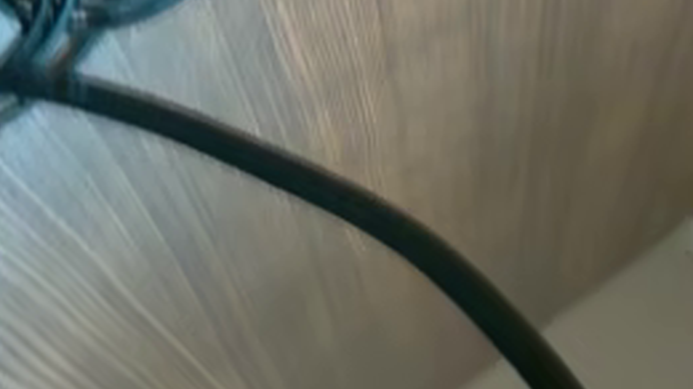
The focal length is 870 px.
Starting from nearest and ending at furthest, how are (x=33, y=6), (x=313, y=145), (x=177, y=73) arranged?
(x=33, y=6) < (x=177, y=73) < (x=313, y=145)

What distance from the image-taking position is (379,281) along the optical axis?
0.608 m

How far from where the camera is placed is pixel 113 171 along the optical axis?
37.2 centimetres

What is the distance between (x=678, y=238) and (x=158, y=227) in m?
0.717

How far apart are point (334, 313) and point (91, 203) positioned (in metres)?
0.259

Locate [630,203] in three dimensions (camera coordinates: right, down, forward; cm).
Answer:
(26.4, 0.9, 80.5)

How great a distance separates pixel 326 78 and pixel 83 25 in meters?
0.139

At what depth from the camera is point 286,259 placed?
1.678ft

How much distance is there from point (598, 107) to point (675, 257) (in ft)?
1.364

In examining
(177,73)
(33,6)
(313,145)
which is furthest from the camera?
(313,145)

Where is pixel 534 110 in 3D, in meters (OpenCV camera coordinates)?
(0.121, -0.054, 0.558)

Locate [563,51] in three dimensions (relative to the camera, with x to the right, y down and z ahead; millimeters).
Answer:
(131, -86, 523)

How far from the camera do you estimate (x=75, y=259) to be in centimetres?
40.0

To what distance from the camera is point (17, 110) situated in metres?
0.315

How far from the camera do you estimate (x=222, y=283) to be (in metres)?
0.491

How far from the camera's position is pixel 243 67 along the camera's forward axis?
373 millimetres

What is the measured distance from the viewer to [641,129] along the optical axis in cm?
68.2

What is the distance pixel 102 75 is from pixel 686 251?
0.792 m

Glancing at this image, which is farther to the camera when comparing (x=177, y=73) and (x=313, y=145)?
(x=313, y=145)

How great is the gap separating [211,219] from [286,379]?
23.6cm

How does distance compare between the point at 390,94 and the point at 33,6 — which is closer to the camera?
the point at 33,6

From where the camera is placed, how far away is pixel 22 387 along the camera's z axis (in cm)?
44.6
